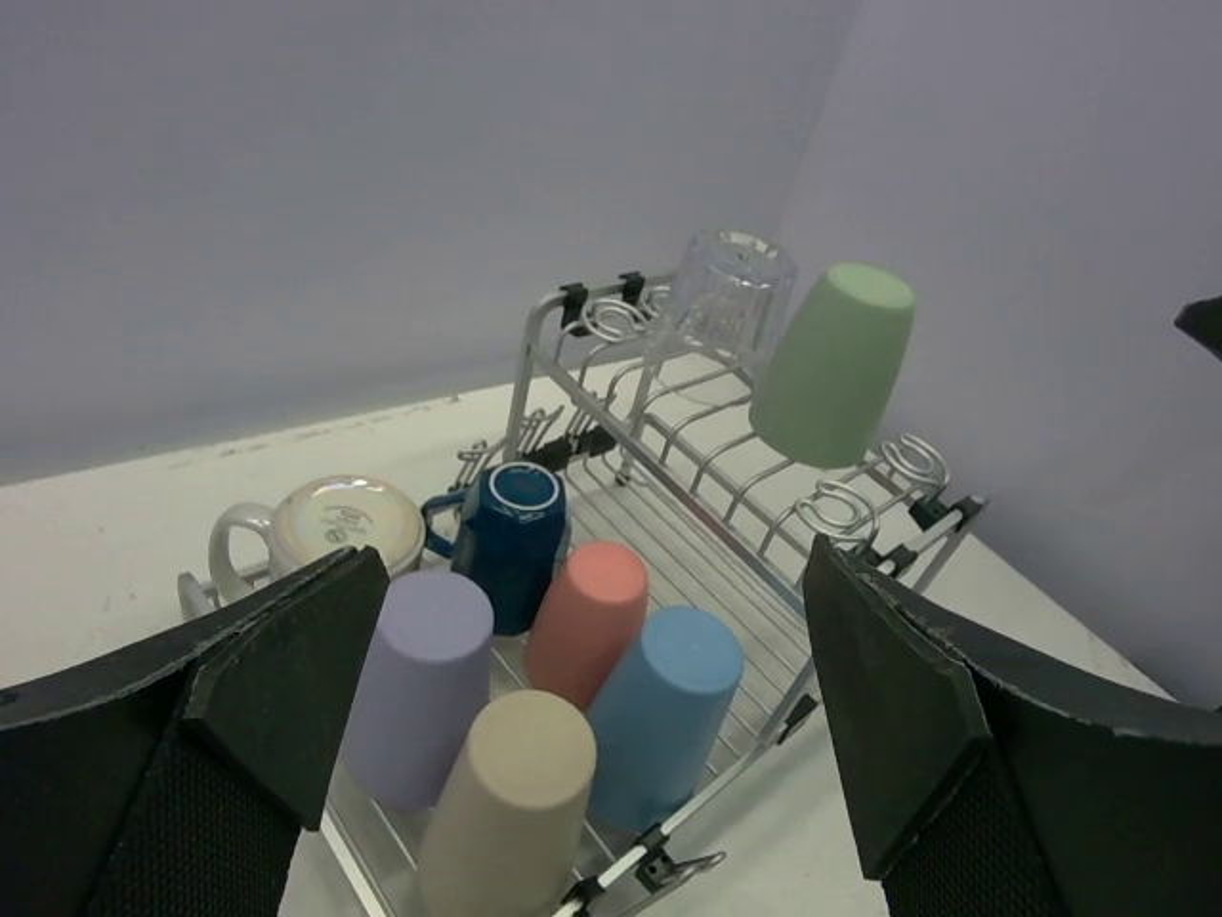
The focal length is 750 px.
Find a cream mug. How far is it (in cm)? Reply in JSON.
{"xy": [346, 511], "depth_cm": 43.5}
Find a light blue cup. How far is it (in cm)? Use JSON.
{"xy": [655, 715], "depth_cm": 39.9}
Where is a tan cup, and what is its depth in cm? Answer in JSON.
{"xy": [499, 851], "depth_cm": 33.7}
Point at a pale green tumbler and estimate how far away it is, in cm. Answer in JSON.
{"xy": [821, 400], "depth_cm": 42.4}
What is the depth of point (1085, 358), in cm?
77.5
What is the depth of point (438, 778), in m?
0.42
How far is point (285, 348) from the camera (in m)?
0.70
